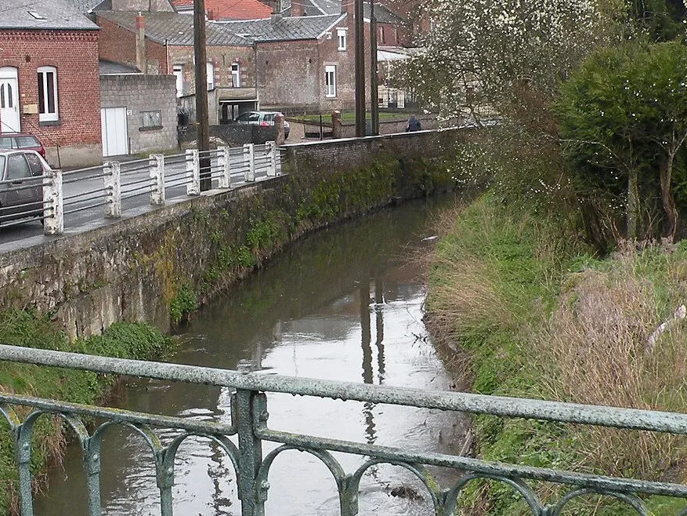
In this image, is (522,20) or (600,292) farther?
(522,20)

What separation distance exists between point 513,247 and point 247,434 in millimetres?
14808

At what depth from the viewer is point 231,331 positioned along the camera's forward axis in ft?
60.2

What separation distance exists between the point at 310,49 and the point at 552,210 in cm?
4622

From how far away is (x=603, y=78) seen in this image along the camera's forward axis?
571 inches

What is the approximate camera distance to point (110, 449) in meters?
12.0

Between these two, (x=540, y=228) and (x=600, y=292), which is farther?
(x=540, y=228)

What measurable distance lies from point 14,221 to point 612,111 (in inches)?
305

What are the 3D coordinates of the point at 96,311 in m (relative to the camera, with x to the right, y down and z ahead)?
(-3.27, 0.71, 15.86)

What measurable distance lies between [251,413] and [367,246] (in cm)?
2468

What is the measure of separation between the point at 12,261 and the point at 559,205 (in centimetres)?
734

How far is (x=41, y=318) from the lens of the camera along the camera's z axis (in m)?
14.1

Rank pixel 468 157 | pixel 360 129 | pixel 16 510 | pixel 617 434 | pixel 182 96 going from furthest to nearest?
pixel 182 96
pixel 360 129
pixel 468 157
pixel 16 510
pixel 617 434

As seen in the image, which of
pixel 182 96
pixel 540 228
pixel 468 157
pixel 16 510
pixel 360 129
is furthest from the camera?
pixel 182 96

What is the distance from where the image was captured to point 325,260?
2543 centimetres

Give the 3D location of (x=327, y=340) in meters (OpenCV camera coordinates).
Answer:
(-0.24, 1.21, 17.41)

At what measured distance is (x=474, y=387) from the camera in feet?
39.0

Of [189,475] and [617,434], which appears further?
[189,475]

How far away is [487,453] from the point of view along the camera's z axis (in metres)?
9.42

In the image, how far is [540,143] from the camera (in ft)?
56.2

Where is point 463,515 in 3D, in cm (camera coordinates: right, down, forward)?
(87, 187, 863)

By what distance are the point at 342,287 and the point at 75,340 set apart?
788cm

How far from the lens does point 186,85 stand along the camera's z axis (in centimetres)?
5732
